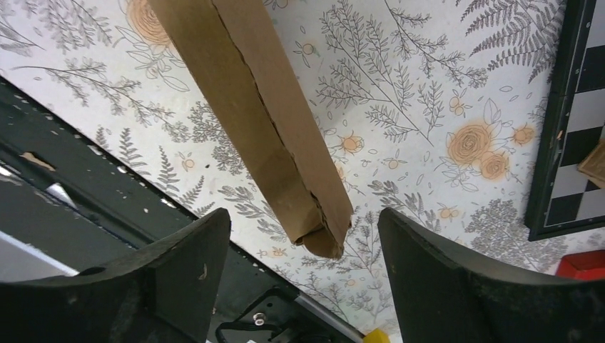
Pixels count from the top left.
what's the side-to-side gap from the fingers to the chessboard at pixel column 566, row 205
About 27.2 cm to the right, I think.
The chessboard at pixel column 566, row 205 is how far from the camera?
The depth is 31.7 cm.
